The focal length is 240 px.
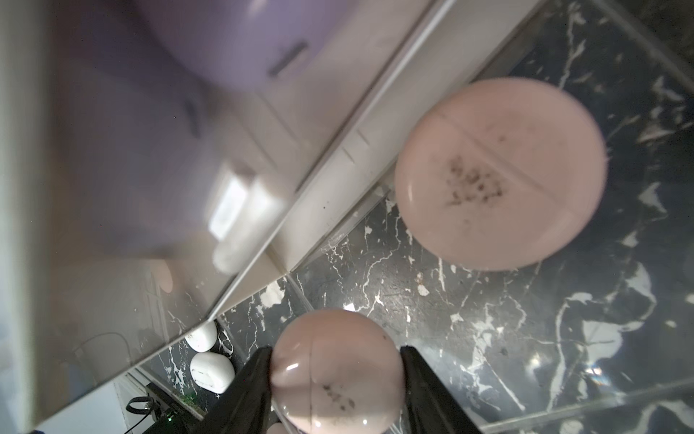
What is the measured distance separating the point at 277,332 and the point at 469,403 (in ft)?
0.532

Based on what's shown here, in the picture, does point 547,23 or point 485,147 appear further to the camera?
point 547,23

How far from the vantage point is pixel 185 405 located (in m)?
0.374

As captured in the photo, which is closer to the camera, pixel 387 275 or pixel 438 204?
pixel 438 204

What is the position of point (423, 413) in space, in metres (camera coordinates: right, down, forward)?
(0.025, 0.051, 0.068)

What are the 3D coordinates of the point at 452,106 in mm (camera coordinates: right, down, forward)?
(30, -27, 63)

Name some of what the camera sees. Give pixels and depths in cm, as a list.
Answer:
- pink earphone case (334, 372): 7.5 cm

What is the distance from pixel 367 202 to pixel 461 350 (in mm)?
103

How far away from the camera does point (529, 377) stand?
0.134 m

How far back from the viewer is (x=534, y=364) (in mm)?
131

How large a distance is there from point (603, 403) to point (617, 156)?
11.2cm

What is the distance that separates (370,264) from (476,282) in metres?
0.064

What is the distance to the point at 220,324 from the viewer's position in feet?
0.922

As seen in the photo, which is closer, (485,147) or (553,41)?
(485,147)

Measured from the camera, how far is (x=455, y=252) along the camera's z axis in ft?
0.231

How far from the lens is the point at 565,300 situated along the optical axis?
11.9 cm

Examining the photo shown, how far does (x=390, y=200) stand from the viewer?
0.152 metres

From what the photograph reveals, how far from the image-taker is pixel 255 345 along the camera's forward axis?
0.254 meters
